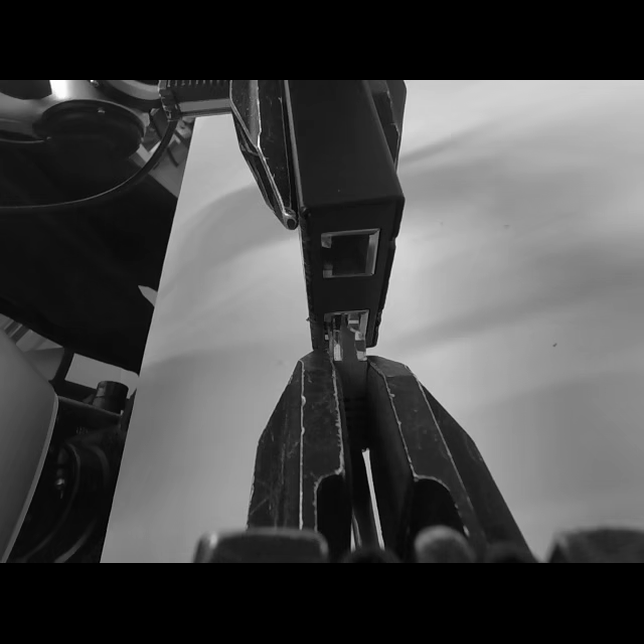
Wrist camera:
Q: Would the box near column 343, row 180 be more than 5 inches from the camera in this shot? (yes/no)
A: No
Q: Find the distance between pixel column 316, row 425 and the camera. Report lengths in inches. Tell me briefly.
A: Depth: 2.5 inches.
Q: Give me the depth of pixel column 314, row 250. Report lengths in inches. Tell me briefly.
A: That's 3.3 inches.
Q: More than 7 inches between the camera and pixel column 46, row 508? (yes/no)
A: Yes
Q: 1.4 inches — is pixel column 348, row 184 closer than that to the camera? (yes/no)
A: No
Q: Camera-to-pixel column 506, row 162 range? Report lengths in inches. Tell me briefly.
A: I'd estimate 9.9 inches.
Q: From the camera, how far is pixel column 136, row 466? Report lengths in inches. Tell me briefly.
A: It's roughly 9.6 inches from the lens.
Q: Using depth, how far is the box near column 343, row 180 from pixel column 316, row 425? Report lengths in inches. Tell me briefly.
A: ~1.9 inches
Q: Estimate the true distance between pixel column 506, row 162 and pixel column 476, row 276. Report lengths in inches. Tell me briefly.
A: I get 3.7 inches.
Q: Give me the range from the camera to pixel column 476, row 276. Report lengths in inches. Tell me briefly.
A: 8.4 inches from the camera.
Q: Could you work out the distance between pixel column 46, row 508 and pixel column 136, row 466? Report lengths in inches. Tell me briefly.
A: They're about 3.3 inches apart.
